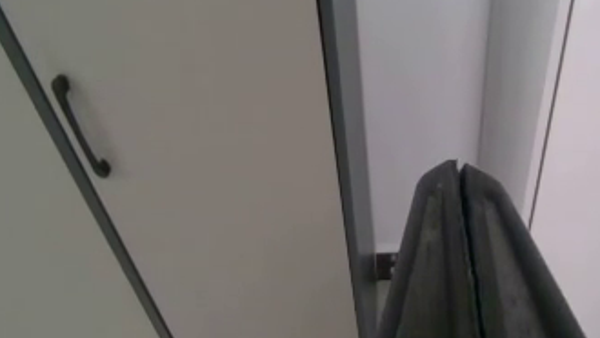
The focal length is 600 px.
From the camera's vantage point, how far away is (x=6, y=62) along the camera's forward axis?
545 mm

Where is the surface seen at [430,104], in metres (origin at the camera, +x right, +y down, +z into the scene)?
(0.192, -0.095, 0.868)

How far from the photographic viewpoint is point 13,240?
27.45 inches

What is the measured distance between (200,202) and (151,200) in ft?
0.159

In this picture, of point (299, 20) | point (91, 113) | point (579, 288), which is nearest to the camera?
point (299, 20)

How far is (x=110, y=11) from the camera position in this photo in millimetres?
503

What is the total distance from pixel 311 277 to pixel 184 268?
0.144 metres

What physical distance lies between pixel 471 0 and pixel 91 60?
464 mm

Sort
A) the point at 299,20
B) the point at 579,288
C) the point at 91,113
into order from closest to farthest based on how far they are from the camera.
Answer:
the point at 299,20, the point at 91,113, the point at 579,288

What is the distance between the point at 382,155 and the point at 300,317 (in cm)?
30.7

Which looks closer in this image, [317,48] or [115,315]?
[317,48]

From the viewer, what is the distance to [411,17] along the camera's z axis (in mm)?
780

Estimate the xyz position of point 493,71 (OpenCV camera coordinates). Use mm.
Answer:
(246, -124, 735)

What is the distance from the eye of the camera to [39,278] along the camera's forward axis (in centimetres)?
73.9

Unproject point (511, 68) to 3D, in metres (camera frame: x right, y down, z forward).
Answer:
(0.228, -0.110, 0.621)

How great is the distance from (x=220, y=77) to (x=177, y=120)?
66mm

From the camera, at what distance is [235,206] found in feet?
2.076

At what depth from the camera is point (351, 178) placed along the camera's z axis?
0.611 metres

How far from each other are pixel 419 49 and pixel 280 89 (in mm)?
344

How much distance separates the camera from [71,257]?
2.327ft

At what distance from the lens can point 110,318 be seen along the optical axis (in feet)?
2.574

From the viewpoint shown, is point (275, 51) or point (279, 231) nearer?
point (275, 51)
